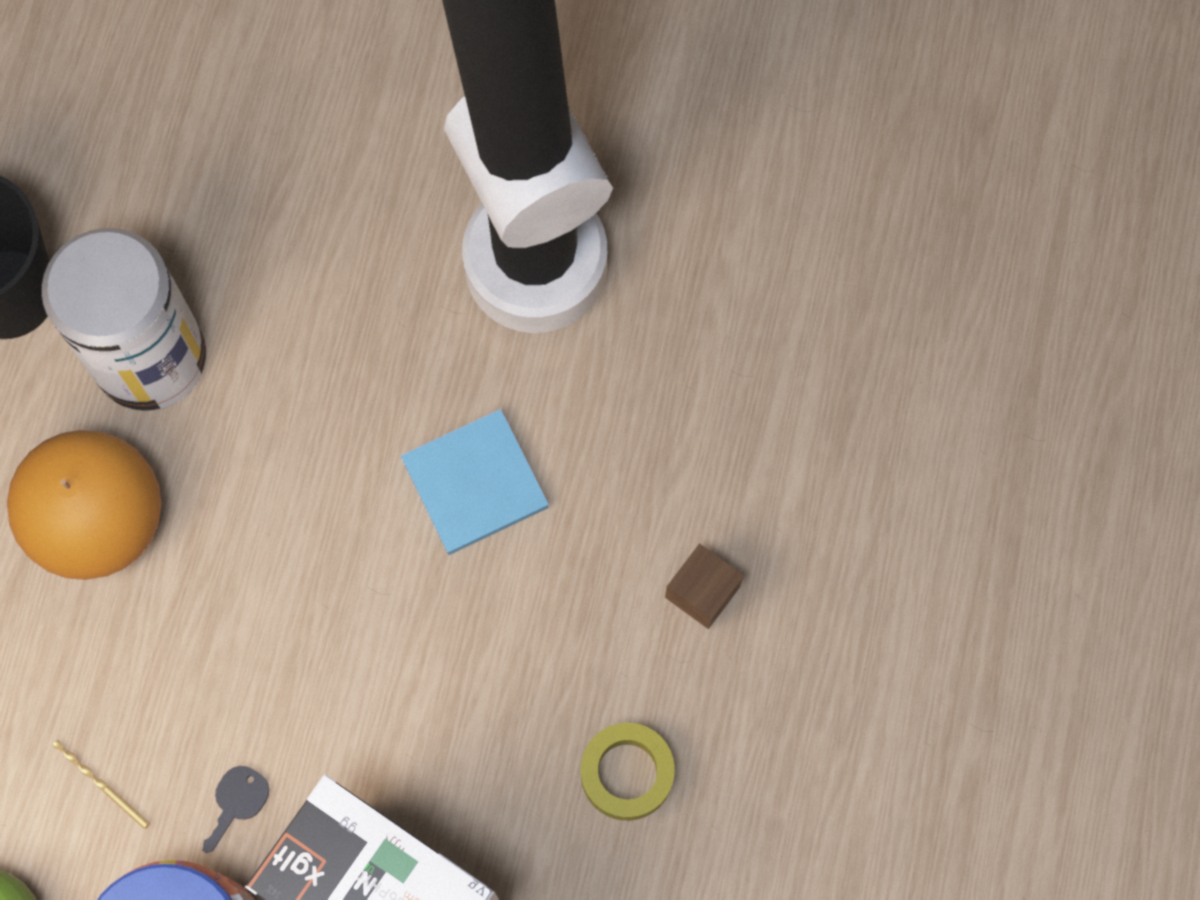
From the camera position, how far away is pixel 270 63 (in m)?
1.276

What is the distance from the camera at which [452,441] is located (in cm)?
120.2

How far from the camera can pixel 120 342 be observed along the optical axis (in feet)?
3.616

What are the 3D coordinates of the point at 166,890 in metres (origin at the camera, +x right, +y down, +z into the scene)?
(-0.213, 0.216, 1.042)

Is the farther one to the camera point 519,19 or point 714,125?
point 714,125

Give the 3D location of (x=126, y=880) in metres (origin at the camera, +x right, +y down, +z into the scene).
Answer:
(-0.233, 0.212, 1.044)

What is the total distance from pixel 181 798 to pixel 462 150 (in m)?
0.384

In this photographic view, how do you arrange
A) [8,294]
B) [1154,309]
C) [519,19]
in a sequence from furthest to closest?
[1154,309] → [8,294] → [519,19]

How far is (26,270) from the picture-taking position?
114.5 cm

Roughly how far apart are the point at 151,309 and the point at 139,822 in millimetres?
278

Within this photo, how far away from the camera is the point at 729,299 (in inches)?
48.63

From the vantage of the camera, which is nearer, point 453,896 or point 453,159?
point 453,896

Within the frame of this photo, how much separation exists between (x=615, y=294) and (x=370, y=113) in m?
0.186

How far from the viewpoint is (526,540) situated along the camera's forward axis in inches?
47.04

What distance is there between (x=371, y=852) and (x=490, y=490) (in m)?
0.261

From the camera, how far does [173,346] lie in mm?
1150

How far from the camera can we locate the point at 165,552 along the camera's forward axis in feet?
3.913
